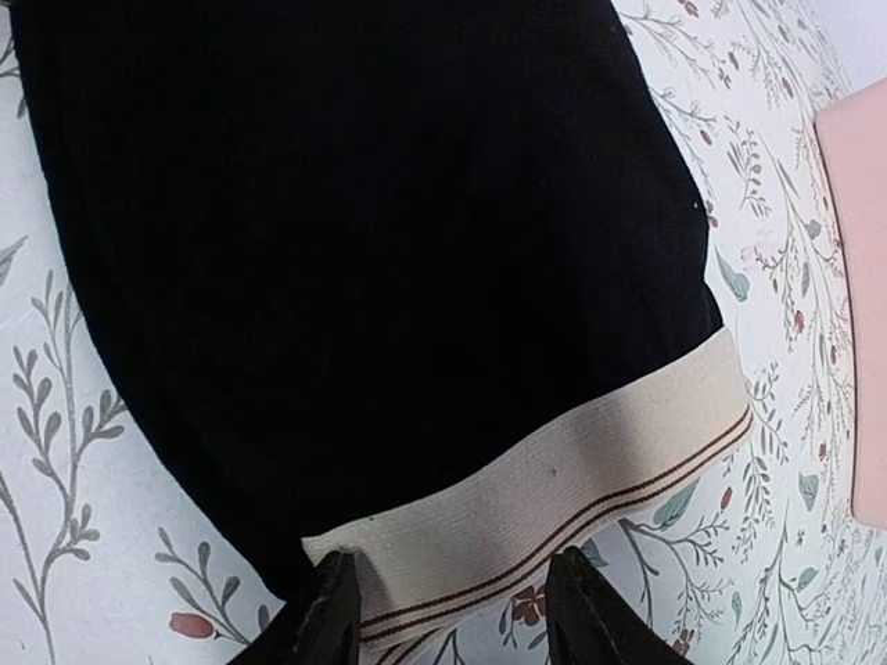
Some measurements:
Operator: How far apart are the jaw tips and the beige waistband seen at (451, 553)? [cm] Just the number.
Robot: 0.4
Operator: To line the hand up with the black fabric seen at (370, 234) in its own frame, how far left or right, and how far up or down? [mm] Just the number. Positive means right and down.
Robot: [-18, -63]
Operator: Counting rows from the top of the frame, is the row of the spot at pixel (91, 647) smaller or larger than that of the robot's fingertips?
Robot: larger
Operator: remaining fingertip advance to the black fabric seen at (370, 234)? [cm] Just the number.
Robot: 3.8
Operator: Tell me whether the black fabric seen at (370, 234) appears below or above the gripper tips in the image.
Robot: above
